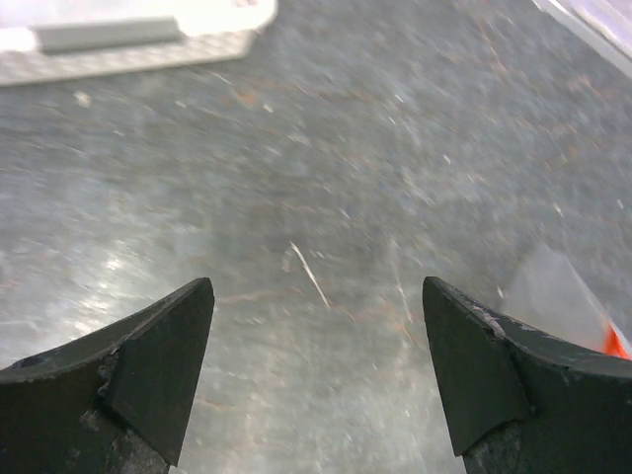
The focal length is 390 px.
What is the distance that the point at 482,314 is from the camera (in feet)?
0.34

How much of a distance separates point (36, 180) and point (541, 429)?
339mm

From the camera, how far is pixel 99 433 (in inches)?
2.88

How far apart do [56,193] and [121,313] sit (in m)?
0.10

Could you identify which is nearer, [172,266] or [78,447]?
[78,447]

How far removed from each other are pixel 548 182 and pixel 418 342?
246 millimetres

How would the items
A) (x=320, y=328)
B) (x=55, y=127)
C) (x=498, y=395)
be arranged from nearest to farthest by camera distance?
(x=498, y=395) < (x=55, y=127) < (x=320, y=328)

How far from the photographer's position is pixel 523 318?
0.43 m

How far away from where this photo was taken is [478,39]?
1.359 ft

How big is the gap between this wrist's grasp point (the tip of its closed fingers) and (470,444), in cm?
7.3

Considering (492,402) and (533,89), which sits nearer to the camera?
(492,402)

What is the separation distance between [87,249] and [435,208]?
0.32 metres

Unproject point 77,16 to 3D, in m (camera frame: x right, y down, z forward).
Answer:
(-0.147, -0.132, 0.229)

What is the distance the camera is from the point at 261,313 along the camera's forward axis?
0.34 m

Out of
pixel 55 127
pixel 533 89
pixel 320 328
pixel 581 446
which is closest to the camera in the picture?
pixel 581 446

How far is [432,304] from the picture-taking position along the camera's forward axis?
137 mm

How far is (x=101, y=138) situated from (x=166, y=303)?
0.786ft

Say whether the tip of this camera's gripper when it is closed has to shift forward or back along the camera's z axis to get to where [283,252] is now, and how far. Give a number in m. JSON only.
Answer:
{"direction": "forward", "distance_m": 0.193}

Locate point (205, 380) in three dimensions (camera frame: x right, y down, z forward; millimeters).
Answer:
(-97, 120, 320)

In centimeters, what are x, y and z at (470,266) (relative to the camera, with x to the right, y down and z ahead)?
(15.7, 3.2, 40.8)

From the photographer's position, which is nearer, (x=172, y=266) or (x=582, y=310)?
(x=172, y=266)

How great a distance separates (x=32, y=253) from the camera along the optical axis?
0.921ft

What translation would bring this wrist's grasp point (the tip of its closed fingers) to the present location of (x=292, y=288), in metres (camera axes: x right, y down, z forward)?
(-0.024, 0.028, 0.195)

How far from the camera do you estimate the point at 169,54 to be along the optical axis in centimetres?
29.8

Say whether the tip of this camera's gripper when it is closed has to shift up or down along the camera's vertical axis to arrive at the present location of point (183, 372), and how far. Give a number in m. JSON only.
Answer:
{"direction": "down", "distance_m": 0.022}

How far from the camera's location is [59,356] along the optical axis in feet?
0.26

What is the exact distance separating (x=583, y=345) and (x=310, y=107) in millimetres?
425
